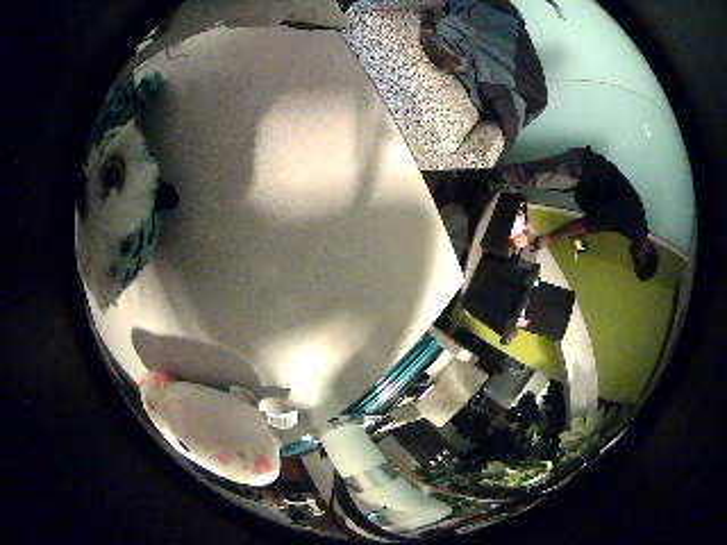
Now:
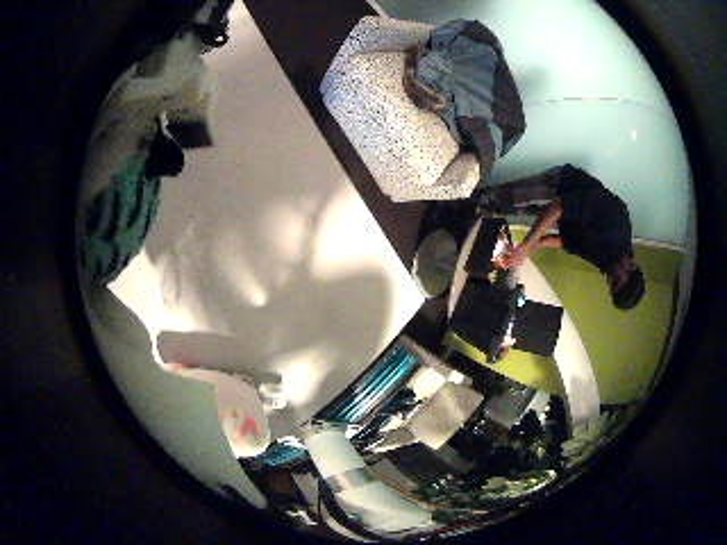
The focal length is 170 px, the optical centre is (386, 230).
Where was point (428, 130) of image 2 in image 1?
[448, 93]
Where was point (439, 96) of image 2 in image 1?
[460, 58]
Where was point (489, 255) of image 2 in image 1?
[507, 232]
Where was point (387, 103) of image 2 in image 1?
[404, 60]
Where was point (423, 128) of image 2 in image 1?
[443, 90]
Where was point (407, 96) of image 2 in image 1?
[426, 55]
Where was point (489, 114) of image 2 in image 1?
[511, 83]
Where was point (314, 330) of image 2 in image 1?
[333, 326]
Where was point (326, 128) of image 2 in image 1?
hidden
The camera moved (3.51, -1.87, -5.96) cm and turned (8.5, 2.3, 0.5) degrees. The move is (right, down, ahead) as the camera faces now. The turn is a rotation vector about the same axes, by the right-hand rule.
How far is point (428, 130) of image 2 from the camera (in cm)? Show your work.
In image 1: (448, 93)
Lens distortion: too large to triangulate
Depth: about 68.5 cm
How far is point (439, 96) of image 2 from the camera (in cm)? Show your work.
In image 1: (460, 58)
Lens distortion: too large to triangulate
Depth: about 59.7 cm
